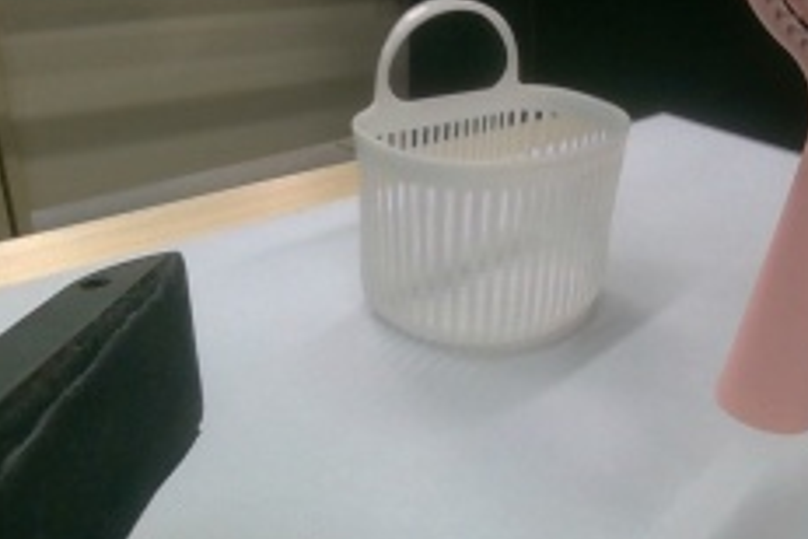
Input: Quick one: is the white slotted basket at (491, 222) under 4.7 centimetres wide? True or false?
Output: False
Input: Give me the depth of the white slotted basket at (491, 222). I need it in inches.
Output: 12.2 inches
